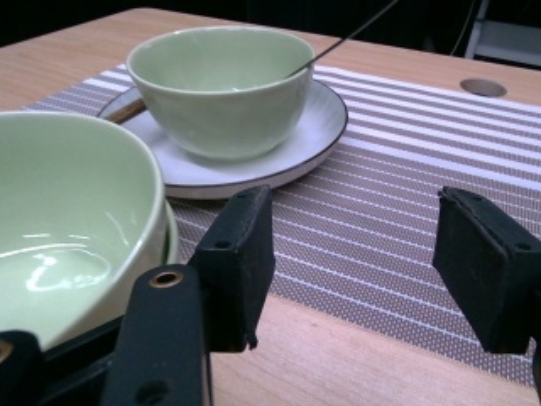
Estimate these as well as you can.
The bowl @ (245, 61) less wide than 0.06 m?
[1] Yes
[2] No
[2] No
